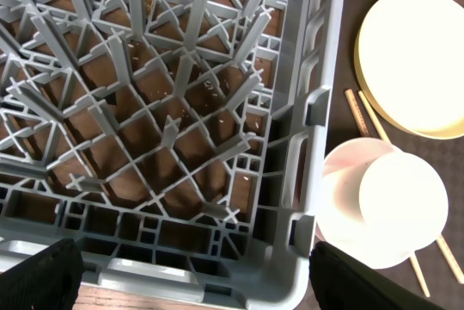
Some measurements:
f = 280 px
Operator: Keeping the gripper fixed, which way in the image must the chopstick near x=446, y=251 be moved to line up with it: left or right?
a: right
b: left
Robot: b
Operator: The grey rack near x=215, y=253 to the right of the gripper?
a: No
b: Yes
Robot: b
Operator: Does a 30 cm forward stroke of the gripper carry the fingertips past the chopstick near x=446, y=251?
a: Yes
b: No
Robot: a
